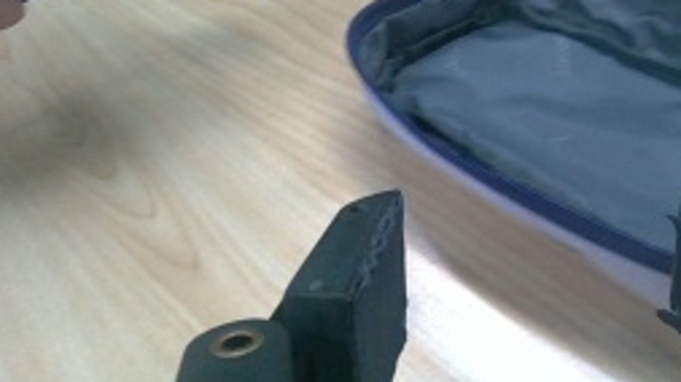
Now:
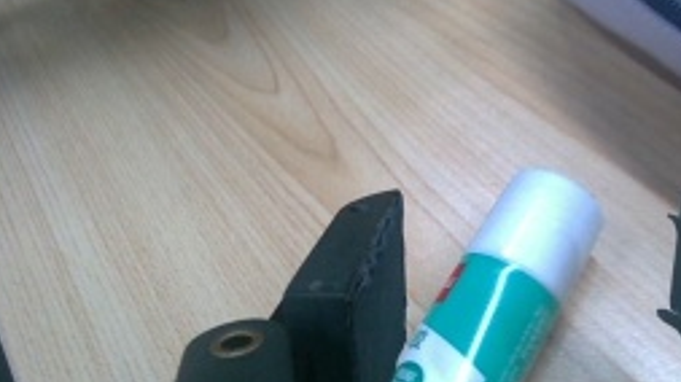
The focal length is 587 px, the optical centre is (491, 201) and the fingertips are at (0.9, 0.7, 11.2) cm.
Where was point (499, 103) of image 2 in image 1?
[328, 208]
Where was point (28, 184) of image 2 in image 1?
out of view
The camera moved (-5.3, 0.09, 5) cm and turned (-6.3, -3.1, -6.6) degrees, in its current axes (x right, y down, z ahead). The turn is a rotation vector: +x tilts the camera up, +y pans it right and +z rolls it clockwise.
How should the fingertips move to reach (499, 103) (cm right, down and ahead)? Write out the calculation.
Same point in image 1: (328, 208)
Lens distortion: small
Corrected for the turn = (328, 208) rotated by (6.3, 3.1, 6.6) degrees = (365, 127)
Disparity in x = 365 − 499 = -134 px
Pixels from centre = 365 − 491 = -126 px
Depth = (focal length × move right − pixels from centre × move ahead) ÷ disparity = (587 × (-5.3) − (-126) × 5) ÷ (-134) = (-3111.1 − (-630)) ÷ (-134) = -2481.1 ÷ (-134) = 18.5 cm
Right of the camera = (x − centre x) × depth ÷ focal length = (499 − 491) × 18.5 ÷ 587 = 0.3 cm
Down from the camera = (y − centre y) × depth ÷ focal length = (103 − 201) × 18.5 ÷ 587 = -3.1 cm
From the fingertips = (right, down, depth) − fingertips = (0.3, -3.1, 18.5) − (0.9, 0.7, 11.2) = (-0.6, -3.8, 7.3) cm
Would closing now pinch that exact spot? no
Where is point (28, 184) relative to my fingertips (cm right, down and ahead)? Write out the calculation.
Same point in image 1: out of view, so can't triangulate
Depth ≈ 18.4 cm
Right of the camera ≈ -14.7 cm
Down from the camera ≈ -0.5 cm
From the fingertips = (right, down, depth) − fingertips = (-14.7, -0.5, 18.4) − (0.9, 0.7, 11.2) = (-15.6, -1.2, 7.2) cm
Would closing now pinch that exact spot? no
